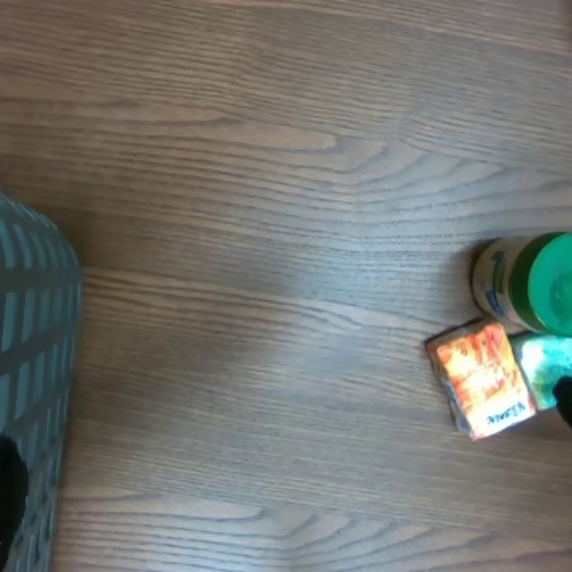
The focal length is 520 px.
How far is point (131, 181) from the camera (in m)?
0.374
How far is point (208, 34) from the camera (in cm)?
37.2
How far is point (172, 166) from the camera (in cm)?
37.5
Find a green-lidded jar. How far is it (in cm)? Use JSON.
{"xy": [552, 280], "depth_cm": 30.9}
